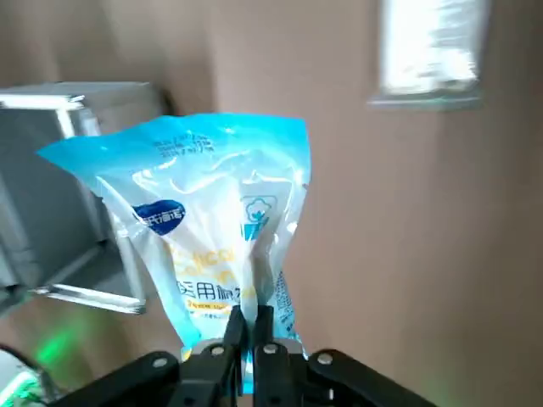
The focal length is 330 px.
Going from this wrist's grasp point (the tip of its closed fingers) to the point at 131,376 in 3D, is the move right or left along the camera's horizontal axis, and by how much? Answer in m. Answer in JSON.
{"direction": "left", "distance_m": 0.033}

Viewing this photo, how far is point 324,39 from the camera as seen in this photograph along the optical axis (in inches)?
12.29

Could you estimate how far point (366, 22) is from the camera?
11.71 inches

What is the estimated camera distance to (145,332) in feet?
1.989

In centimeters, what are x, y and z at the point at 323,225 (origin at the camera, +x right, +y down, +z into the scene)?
(6.3, 2.5, 40.4)

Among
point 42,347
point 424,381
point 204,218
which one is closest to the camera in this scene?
point 204,218

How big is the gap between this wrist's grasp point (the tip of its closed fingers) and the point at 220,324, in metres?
0.018

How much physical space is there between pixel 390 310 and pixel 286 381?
396mm

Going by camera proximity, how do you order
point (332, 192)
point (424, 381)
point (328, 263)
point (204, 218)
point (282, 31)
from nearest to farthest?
point (204, 218) < point (282, 31) < point (332, 192) < point (328, 263) < point (424, 381)

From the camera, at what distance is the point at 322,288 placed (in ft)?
1.474

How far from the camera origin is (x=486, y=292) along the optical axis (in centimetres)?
38.7

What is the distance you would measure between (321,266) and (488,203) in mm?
204

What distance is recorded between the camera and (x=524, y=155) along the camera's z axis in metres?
0.313

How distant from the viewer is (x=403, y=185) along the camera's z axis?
0.356 meters

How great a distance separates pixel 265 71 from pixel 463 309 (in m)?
0.371

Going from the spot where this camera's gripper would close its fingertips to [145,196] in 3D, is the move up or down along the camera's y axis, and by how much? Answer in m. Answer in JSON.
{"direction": "up", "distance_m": 0.058}

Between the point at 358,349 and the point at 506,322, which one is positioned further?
the point at 358,349

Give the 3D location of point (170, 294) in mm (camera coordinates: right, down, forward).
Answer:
(-49, 44, 159)

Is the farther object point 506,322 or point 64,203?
point 64,203

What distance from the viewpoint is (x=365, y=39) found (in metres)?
0.303

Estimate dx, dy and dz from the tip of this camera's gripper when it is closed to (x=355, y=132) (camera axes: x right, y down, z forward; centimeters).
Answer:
(9.6, -13.0, 18.9)

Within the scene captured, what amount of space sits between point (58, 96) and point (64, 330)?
58.2cm

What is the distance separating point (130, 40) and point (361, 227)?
340 millimetres

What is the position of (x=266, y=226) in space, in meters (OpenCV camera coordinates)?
(-0.002, 0.009, 0.133)

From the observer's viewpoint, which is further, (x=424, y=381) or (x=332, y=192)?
(x=424, y=381)

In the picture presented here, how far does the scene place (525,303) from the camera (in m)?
0.381

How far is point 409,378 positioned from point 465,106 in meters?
0.392
